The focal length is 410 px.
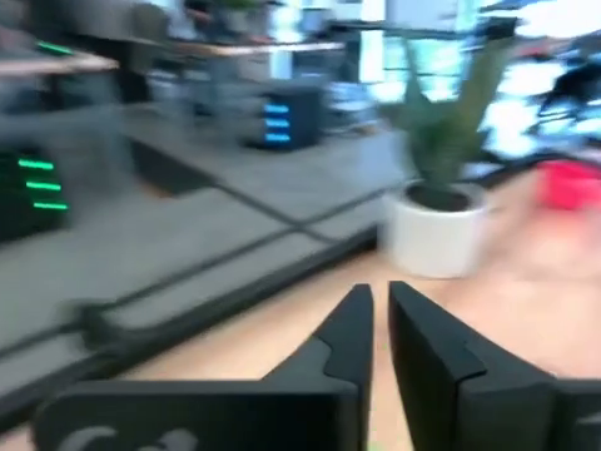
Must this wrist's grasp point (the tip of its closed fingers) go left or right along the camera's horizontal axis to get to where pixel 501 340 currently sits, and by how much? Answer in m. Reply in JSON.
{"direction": "right", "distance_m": 0.146}

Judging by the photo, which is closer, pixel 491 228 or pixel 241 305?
pixel 241 305

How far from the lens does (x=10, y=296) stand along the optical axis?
195.1cm

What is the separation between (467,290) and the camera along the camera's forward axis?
1.264ft

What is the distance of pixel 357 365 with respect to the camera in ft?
0.205

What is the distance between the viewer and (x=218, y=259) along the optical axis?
6.970ft

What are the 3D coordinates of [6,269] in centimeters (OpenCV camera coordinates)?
(-146.9, 22.5, 217.6)

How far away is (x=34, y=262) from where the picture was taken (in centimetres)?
222.5

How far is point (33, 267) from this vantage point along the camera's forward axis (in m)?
2.175

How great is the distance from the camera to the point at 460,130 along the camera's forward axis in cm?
34.5

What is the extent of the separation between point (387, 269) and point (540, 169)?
17.70 inches

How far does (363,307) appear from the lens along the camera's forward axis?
8.7cm

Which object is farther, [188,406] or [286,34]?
[286,34]

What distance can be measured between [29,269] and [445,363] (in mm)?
2523

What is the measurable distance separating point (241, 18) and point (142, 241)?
1.837 meters

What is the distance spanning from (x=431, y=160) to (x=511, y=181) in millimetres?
354

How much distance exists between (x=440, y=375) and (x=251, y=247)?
218.9 centimetres

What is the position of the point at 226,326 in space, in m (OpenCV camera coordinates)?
(-0.064, 0.088, 0.360)

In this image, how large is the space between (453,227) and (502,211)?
0.688 feet

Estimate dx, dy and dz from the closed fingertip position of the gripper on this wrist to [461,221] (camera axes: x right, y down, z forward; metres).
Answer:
(0.135, -0.024, 0.271)

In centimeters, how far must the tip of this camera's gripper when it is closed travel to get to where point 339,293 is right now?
29.0

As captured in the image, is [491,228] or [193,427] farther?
[491,228]

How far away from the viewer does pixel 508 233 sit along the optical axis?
1.586ft

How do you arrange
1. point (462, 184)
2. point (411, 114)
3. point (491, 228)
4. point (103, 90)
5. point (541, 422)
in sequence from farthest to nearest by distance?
point (103, 90)
point (491, 228)
point (462, 184)
point (411, 114)
point (541, 422)

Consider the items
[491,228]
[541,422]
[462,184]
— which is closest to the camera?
[541,422]

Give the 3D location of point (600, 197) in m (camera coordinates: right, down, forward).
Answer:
(0.408, -0.039, 0.511)

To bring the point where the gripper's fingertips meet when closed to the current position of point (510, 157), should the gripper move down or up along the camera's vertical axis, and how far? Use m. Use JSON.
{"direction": "up", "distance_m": 0.137}
